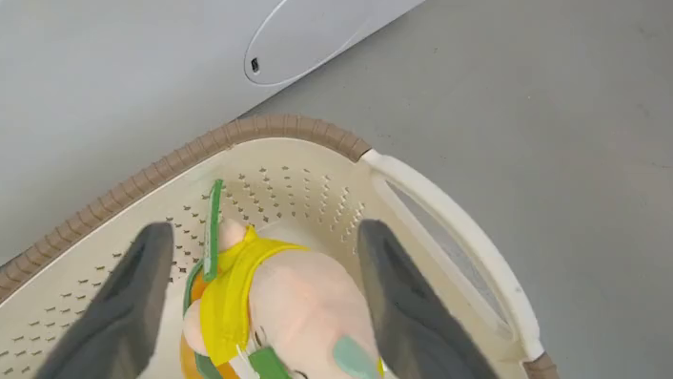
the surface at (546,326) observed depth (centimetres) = 36.5
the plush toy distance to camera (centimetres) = 21.8
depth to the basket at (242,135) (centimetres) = 23.1
